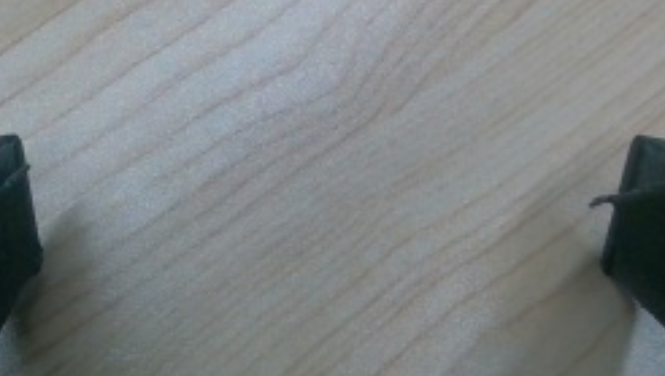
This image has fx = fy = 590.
real distance the point at 133,117 to the point at 374,312: 5.4 cm
dist the point at 463,31 to the point at 112,71: 6.8 cm
the point at 374,312 range from camera: 9.5 cm
the point at 120,274 distance to camera: 9.3 cm
the point at 133,117 distance from lens: 10.2 cm
the point at 120,274 distance from the point at 17,236: 2.0 cm
range to the point at 17,236: 7.6 cm
